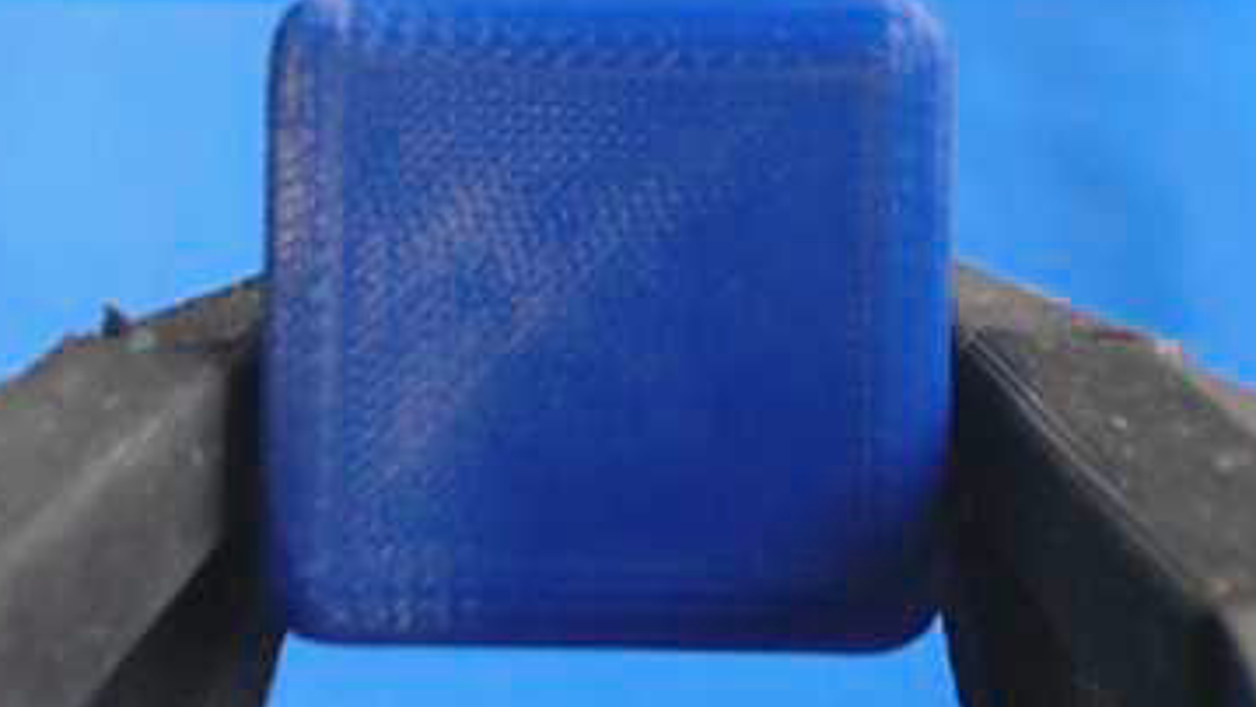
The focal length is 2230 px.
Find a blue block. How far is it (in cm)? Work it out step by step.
Pixel: (610, 243)
Edges: (271, 313), (946, 323)
Size in pixels = √((946 - 271)² + (323 - 313)²) = 675 px
Real size ≈ 4.1 cm
Depth = focal length · real size / size in pixels = 2230 · 4.1 / 675 = 13.5 cm
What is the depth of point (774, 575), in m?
0.135
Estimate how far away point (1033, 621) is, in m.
0.135
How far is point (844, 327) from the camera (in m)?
0.136
